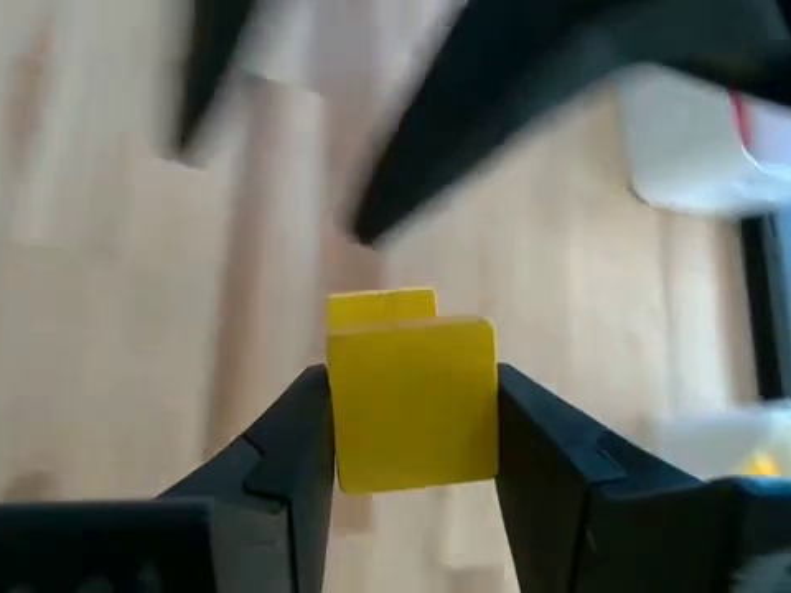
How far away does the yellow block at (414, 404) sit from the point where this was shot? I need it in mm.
92 mm
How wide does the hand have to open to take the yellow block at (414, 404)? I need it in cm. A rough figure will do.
3 cm
